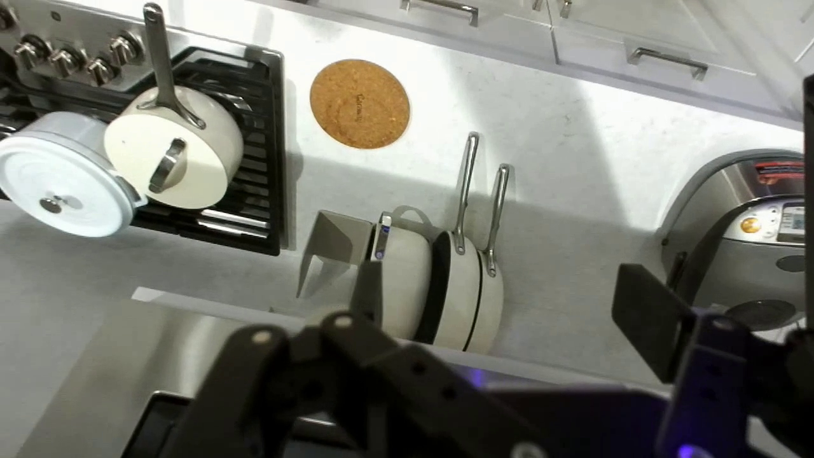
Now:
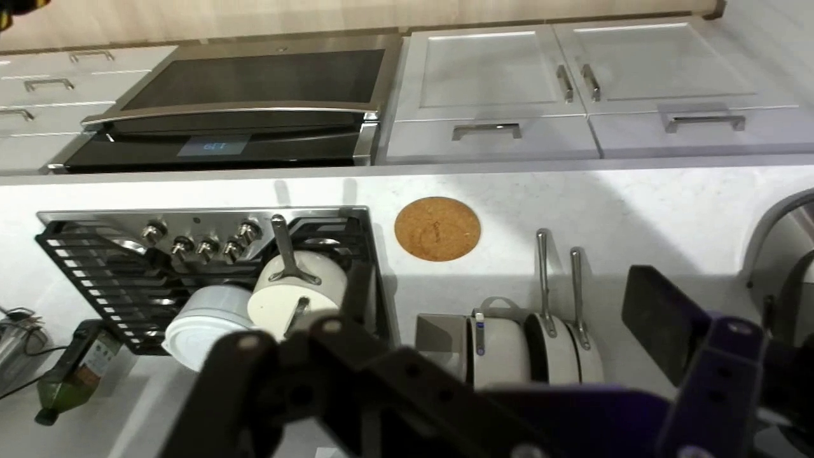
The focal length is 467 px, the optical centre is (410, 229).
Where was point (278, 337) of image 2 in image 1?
[141, 188]
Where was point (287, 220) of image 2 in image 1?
[177, 45]
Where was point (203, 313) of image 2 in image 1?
[49, 138]
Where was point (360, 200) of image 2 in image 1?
[274, 42]
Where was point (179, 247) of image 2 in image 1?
[28, 48]
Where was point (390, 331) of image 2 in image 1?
[285, 225]
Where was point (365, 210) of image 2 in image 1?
[278, 57]
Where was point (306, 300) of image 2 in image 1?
[182, 144]
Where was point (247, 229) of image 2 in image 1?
[122, 44]
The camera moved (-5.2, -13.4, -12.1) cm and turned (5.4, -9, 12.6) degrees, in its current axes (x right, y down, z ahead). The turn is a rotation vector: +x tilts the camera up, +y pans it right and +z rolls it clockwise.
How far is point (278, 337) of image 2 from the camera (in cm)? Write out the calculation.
In image 1: (141, 188)
Lens distortion: small
Corrected for the turn = (141, 188) rotated by (-5.4, 9, -12.6) degrees = (233, 281)
Disparity in y = 281 - 337 = -56 px
Pixels from centre = 281 - 229 = 52 px
Depth = (focal length * move down - pixels from centre * move ahead) / disparity = (467 * (-13.4) - 52 * (-12.1)) / (-56) = (-6257.8 - (-629.2)) / (-56) = -5628.6 / (-56) = 100.5 cm
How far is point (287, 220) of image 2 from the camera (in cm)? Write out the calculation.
In image 1: (177, 45)
Lens distortion: small
Corrected for the turn = (177, 45) rotated by (-5.4, 9, -12.6) degrees = (241, 146)
Disparity in y = 146 - 220 = -74 px
Pixels from centre = 146 - 229 = -83 px
Depth = (focal length * move down - pixels from centre * move ahead) / disparity = (467 * (-13.4) - (-83) * (-12.1)) / (-74) = (-6257.8 - 1004.3) / (-74) = -7262.1 / (-74) = 98.1 cm
